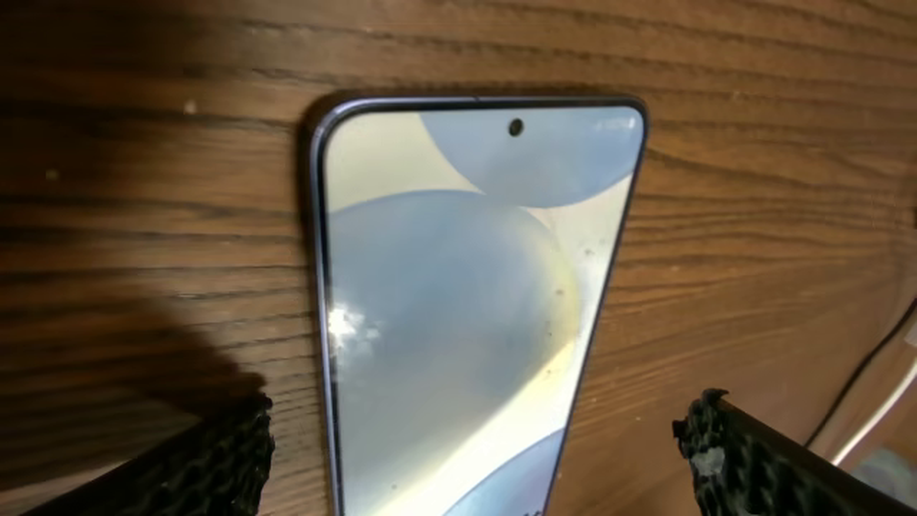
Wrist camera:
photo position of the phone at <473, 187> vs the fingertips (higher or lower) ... Higher.
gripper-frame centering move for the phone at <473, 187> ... Right: 0.4cm; up: 4.5cm.
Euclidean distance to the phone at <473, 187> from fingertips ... 4.8cm.
